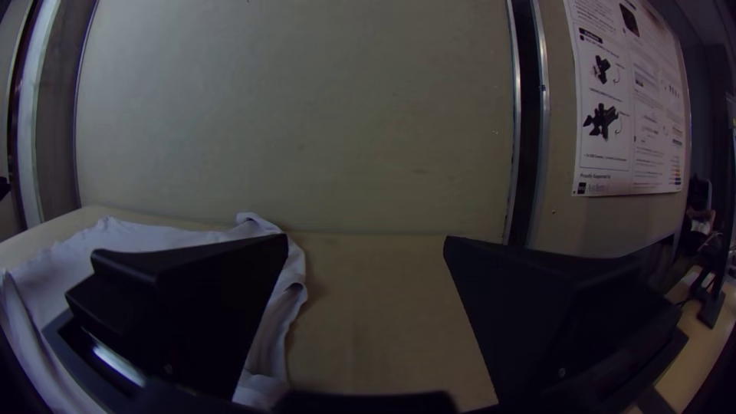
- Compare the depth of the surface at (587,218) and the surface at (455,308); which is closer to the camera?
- the surface at (455,308)
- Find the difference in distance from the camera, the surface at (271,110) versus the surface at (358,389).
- 36.8 cm
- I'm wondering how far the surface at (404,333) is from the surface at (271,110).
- 49.8 cm
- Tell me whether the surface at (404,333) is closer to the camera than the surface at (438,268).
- yes
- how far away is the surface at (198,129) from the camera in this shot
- 54.5 cm
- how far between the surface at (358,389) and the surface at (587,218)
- 79.3 cm
